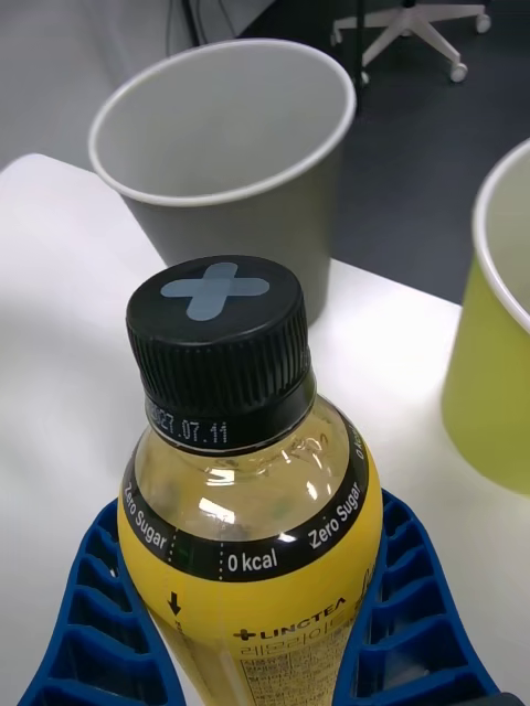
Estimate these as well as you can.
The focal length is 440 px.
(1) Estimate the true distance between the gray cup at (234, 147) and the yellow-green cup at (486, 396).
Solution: 34.7 cm
